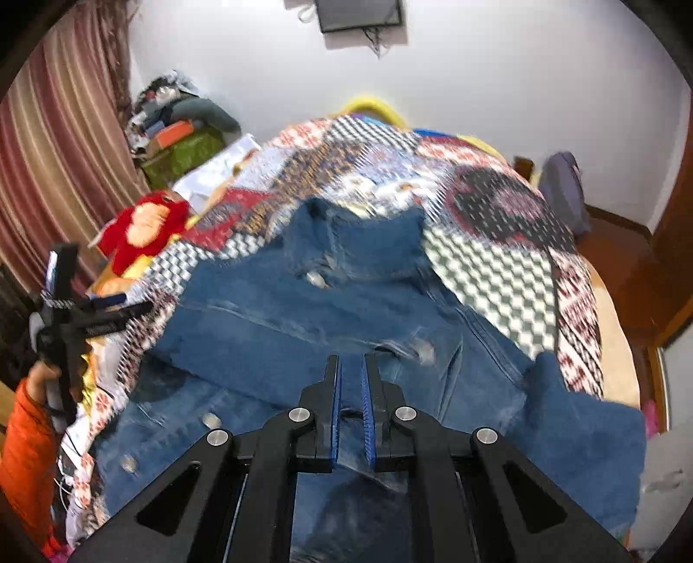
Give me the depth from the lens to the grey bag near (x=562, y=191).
Around 97.6 cm.
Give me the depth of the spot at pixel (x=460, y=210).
Around 38.1 cm.
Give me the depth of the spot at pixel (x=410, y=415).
Around 7.5 cm.
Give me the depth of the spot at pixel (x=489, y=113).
Around 102.2 cm.
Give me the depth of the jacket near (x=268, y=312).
Around 30.9 cm.
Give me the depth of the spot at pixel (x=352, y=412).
Around 21.1 cm.
